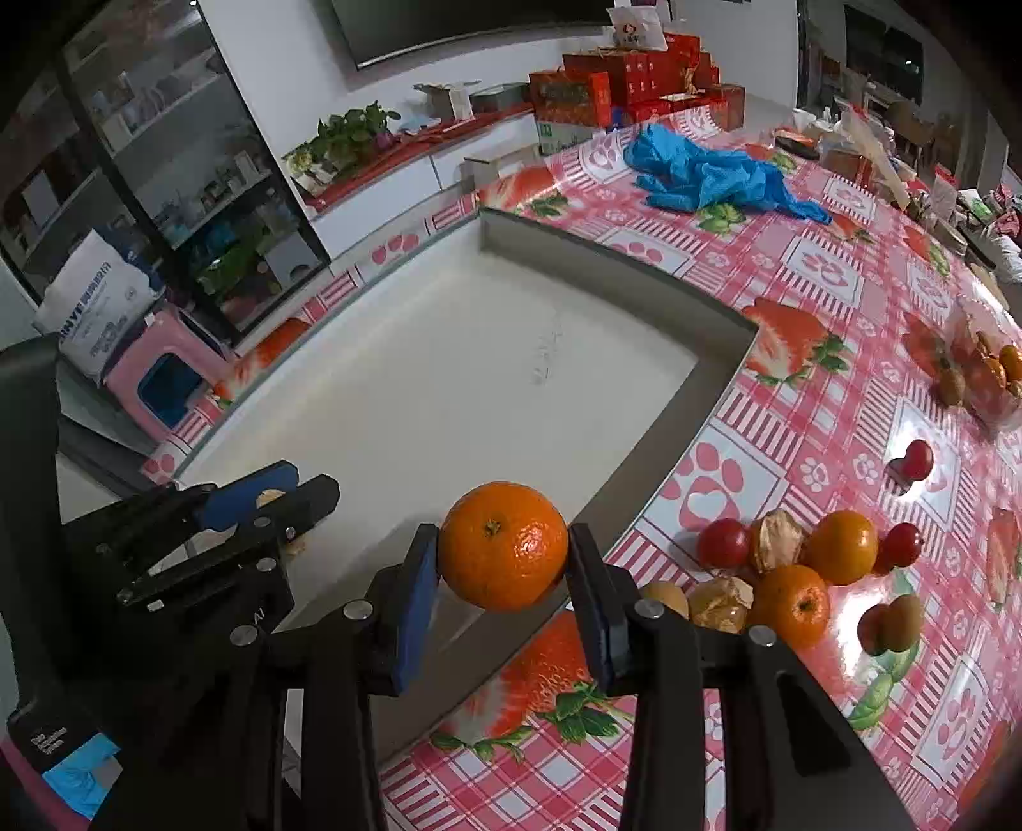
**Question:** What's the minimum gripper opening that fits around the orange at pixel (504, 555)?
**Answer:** 1.4 inches.

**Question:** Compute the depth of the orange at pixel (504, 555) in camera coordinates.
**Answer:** 3.8 inches.

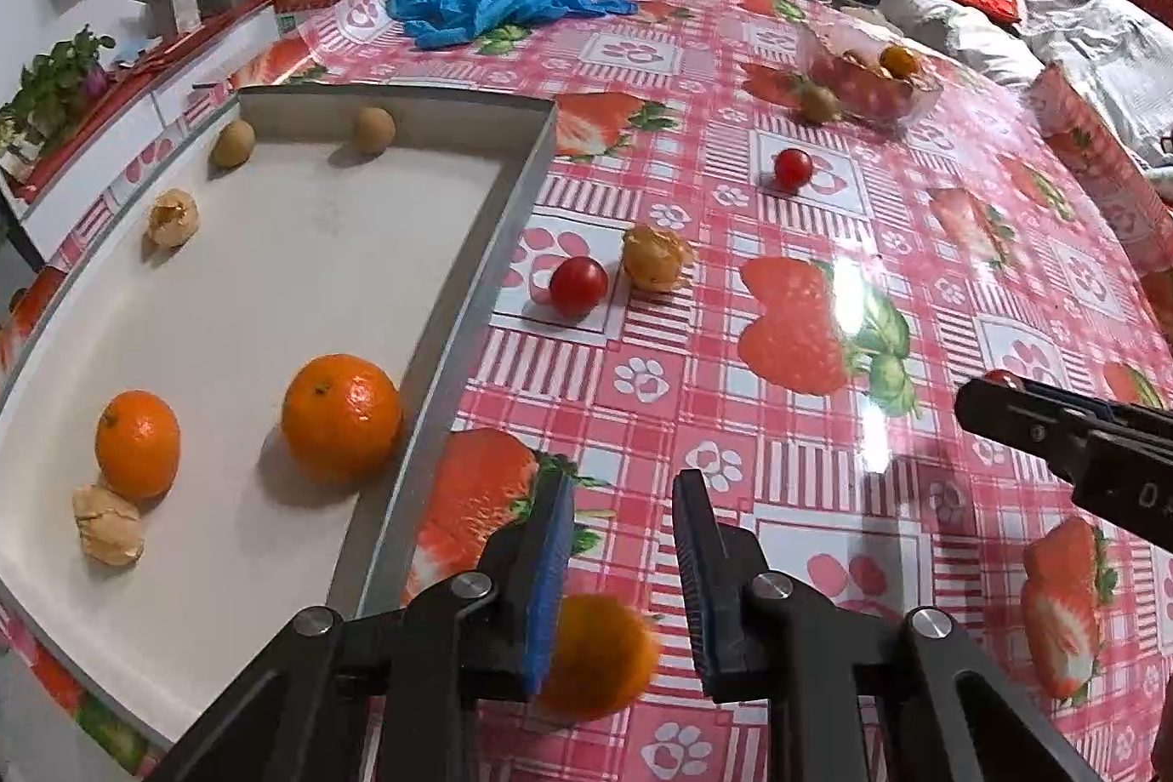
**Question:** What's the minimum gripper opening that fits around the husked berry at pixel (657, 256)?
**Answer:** 1.0 inches.

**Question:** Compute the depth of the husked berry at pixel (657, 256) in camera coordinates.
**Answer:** 7.7 inches.

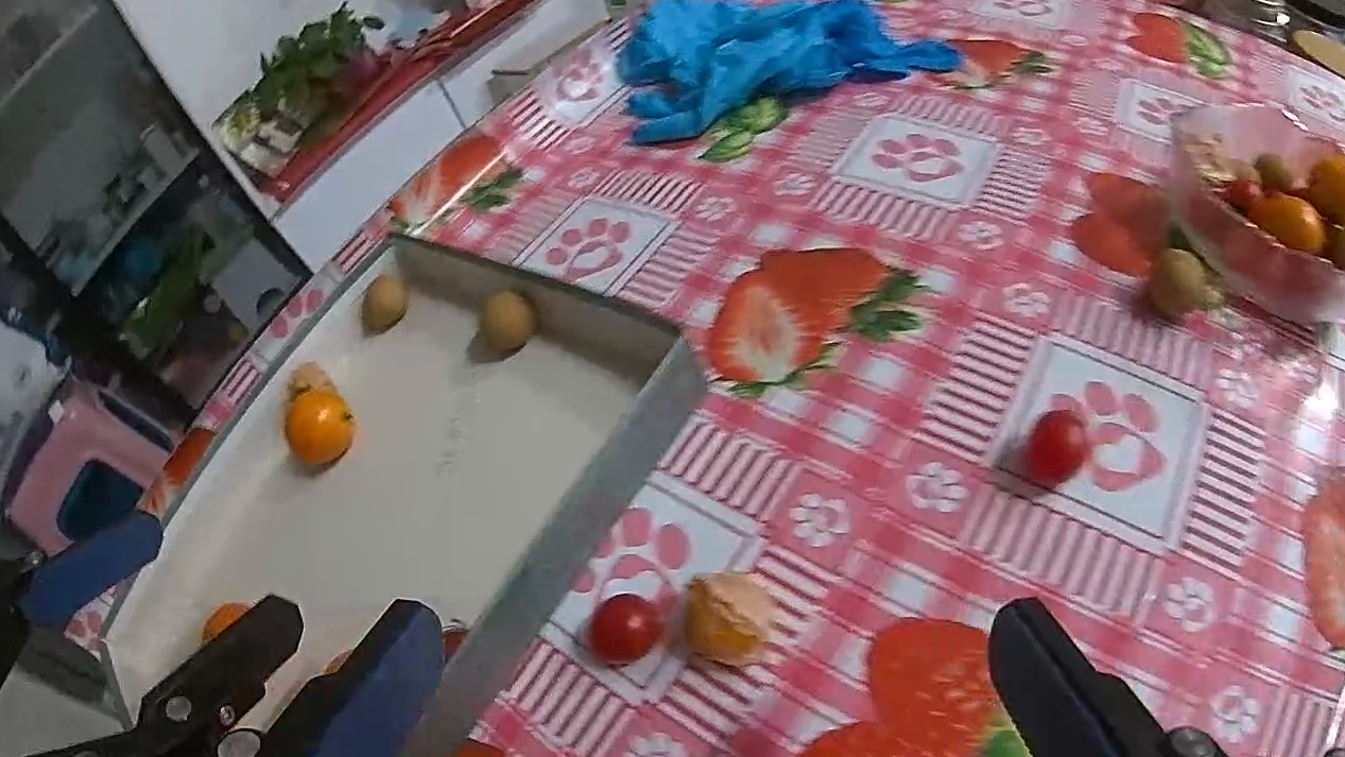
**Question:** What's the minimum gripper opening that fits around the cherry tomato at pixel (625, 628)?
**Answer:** 1.0 inches.

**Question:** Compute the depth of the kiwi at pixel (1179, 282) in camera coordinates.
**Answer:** 8.0 inches.

